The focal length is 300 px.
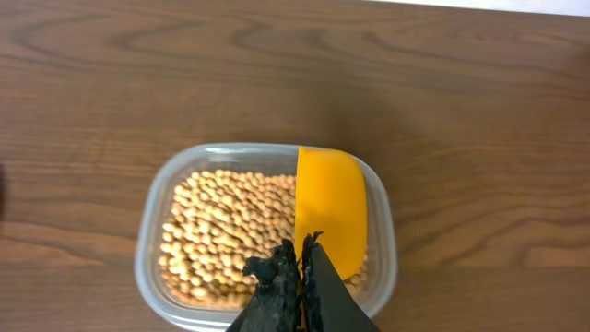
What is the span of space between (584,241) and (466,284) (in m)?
0.137

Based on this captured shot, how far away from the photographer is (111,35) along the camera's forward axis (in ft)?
1.143

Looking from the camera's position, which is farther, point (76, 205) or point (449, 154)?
point (449, 154)

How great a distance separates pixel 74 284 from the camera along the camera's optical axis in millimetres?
233

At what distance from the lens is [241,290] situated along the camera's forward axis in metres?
0.196

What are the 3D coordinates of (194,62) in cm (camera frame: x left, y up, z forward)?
(11.1, 11.7, 34.2)

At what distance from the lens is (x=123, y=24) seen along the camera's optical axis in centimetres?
35.7

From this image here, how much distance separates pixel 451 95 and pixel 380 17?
148 millimetres

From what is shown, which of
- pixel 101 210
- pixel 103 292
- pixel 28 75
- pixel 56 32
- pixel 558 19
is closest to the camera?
pixel 103 292

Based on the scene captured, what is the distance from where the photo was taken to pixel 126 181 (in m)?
0.273

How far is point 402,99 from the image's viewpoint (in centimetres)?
34.6

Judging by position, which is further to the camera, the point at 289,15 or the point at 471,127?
the point at 289,15

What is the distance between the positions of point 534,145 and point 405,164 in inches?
6.35

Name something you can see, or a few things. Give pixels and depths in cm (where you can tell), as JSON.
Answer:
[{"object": "clear container", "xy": [268, 156]}, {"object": "yellow scoop", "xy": [331, 211], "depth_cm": 12.1}]

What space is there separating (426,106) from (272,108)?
0.178 m

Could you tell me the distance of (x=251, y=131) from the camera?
1.011ft

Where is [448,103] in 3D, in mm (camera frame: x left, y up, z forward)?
(-184, 71, 349)

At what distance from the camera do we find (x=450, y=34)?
16.00 inches
